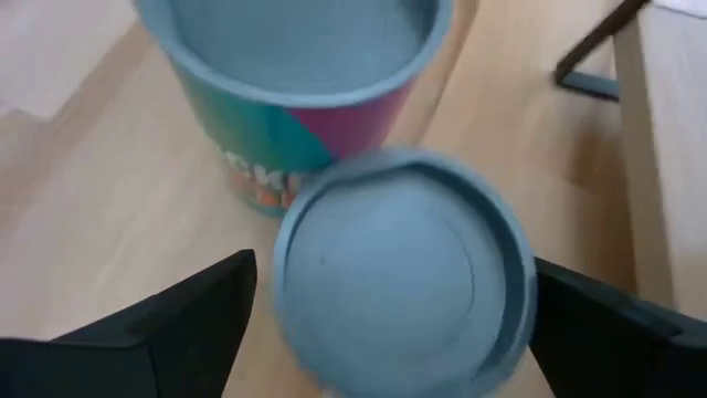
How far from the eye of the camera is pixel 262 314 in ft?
0.431

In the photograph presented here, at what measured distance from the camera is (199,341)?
75mm

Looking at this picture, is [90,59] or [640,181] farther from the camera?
[90,59]

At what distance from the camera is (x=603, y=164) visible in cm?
17.3

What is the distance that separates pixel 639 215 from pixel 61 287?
202mm

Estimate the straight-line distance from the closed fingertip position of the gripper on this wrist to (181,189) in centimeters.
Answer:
8.6

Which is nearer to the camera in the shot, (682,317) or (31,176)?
(682,317)

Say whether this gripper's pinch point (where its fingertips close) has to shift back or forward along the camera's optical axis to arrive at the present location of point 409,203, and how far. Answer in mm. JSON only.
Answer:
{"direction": "back", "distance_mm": 18}

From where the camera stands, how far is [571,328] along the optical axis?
78mm

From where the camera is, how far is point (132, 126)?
14.4 cm

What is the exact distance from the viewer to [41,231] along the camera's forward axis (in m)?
0.128

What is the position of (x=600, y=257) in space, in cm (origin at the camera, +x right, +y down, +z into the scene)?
(11.1, 2.5, 15.8)

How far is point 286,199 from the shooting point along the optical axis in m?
0.111

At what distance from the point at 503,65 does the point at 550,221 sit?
3.22 inches

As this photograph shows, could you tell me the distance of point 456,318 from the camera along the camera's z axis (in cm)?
8.7

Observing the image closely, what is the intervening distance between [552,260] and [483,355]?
0.090 m

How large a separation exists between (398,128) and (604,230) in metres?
0.106

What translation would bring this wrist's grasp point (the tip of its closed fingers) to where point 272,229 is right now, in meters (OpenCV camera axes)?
(-0.041, -0.008, 0.031)

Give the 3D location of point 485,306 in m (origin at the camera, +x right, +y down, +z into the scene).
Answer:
(0.033, 0.026, 0.089)

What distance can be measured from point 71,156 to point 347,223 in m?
0.120

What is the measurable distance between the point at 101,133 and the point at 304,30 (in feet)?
0.361

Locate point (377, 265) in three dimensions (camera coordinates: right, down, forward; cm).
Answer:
(0.6, 1.6, 8.7)

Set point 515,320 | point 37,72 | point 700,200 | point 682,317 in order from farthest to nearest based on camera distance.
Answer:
point 37,72
point 700,200
point 515,320
point 682,317

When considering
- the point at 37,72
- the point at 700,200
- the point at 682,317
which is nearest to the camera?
the point at 682,317

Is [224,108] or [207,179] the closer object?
[224,108]

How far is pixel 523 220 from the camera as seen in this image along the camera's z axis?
158mm

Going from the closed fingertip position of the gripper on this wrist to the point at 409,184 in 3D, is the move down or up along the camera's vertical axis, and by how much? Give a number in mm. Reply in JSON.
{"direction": "up", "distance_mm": 23}
